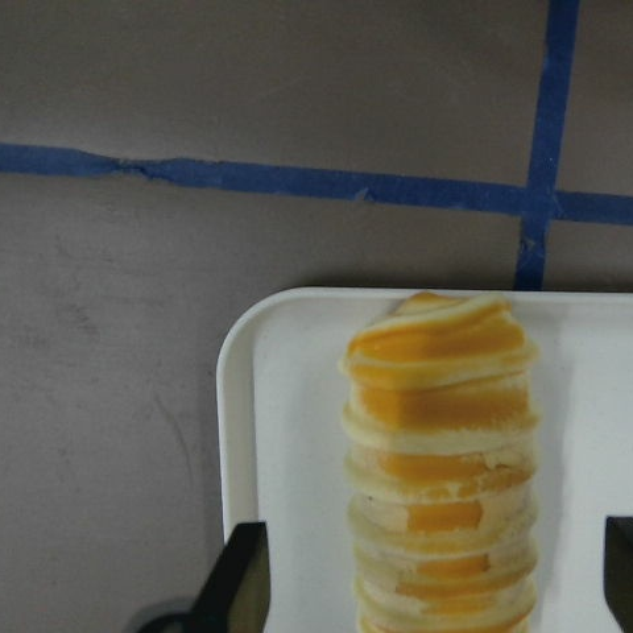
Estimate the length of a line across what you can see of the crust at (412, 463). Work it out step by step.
Physical size ≈ 6.4 cm
Edges: (344, 463), (537, 463)
Size in pixels = 537 - 344 = 193 px
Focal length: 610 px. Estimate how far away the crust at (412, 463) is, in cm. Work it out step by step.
Depth = focal length · physical size / size in pixels = 610 · 6.4 / 193 = 20.2 cm
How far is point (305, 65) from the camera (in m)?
0.207
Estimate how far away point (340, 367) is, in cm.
20.2
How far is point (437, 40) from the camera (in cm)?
20.4
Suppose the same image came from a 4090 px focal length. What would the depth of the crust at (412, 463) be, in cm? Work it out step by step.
Depth = focal length · physical size / size in pixels = 4090 · 6.4 / 193 = 135.6 cm
